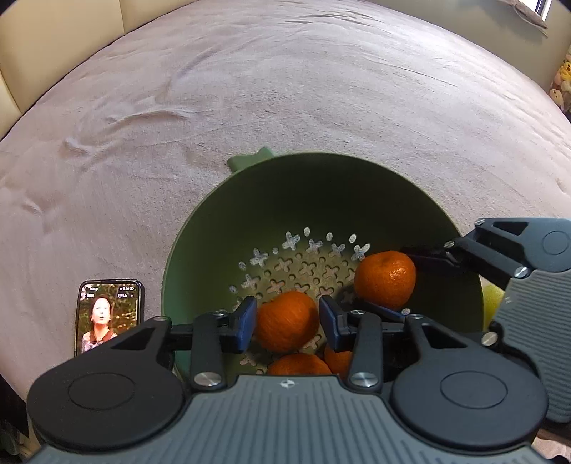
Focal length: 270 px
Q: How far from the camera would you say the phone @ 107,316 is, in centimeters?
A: Approximately 18.1 centimeters
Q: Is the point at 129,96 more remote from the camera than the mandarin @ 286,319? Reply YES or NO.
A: YES
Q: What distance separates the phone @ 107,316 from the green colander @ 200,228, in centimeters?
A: Approximately 12.5 centimeters
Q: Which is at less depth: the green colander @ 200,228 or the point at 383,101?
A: The green colander @ 200,228
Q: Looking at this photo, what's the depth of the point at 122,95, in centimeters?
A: Approximately 35.7 centimeters
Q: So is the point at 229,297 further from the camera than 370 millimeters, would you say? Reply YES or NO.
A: NO
